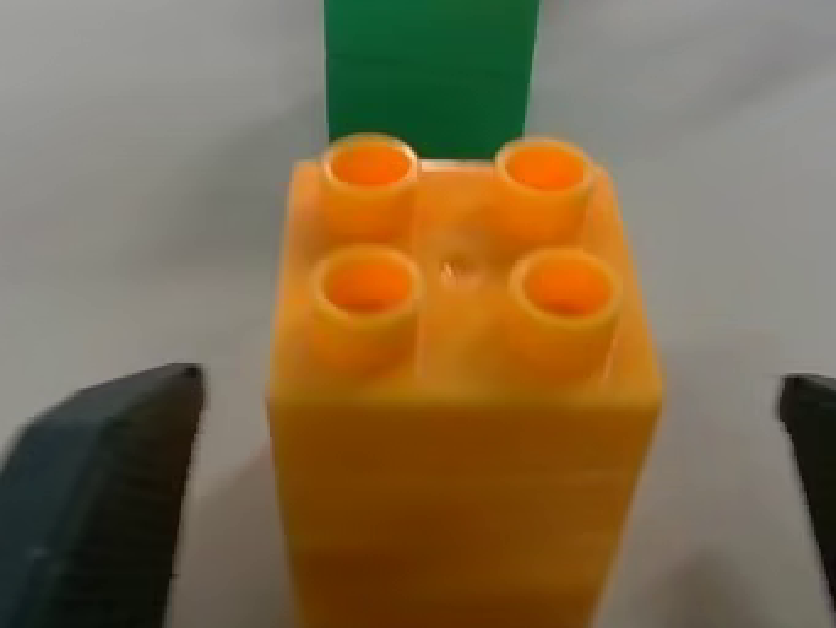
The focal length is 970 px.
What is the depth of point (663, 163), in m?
0.17
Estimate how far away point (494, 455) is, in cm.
8.2
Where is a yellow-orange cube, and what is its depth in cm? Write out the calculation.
Position in the image: (467, 374)
Opposite edges: (268, 386), (660, 386)
Apparent size = 660 - 268 = 392 px
Physical size: about 3.2 cm
Distance from the camera = focal length * physical size / apparent size = 970 * 3.2 / 392 = 7.9 cm
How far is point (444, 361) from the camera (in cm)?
8.1
